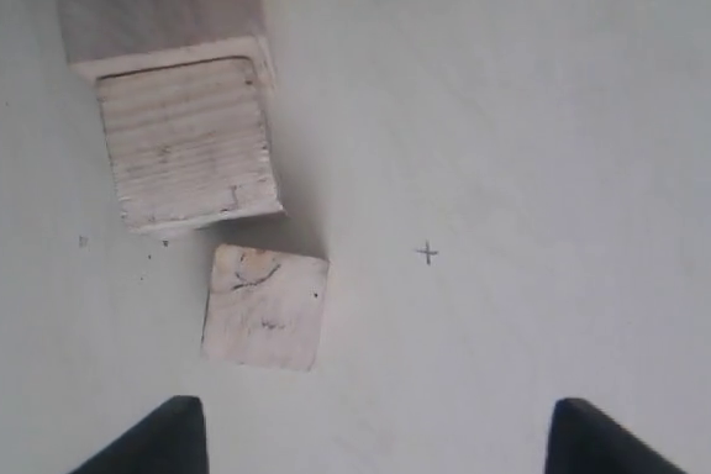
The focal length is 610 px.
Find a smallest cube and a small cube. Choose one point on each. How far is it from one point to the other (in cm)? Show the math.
Smallest cube: pixel (267, 296), depth ≈ 20.4 cm
Small cube: pixel (187, 136), depth ≈ 19.5 cm
Difference across the image ≈ 5.7 cm
Depth difference = 20.4 - 19.5 = 0.9 cm
Total distance = sqrt(difference across the image^2 + depth difference^2) = sqrt(5.7^2 + 0.9^2) = 5.8 cm
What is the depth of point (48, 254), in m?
0.240
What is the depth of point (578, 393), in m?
0.251
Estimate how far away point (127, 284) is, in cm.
24.1
